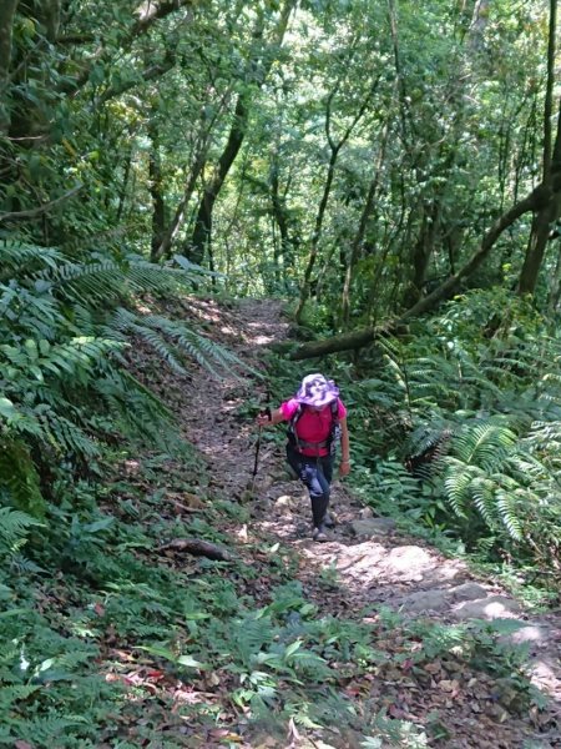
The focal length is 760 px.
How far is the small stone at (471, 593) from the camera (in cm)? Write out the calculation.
Opposite edges: (452, 595), (486, 589)
Physical span: about 26.7 cm
Span in pixels = sqrt((486 - 452)^2 + (595 - 589)^2) = 35 px
Depth = focal length * physical span / span in pixels = 760 * 26.7 / 35 = 579.8 cm
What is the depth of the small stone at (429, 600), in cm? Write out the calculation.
Opposite edges: (403, 602), (450, 600)
Physical span: about 35.5 cm
Span in pixels = sqrt((450 - 403)^2 + (602 - 600)^2) = 47 px
Depth = focal length * physical span / span in pixels = 760 * 35.5 / 47 = 574.0 cm
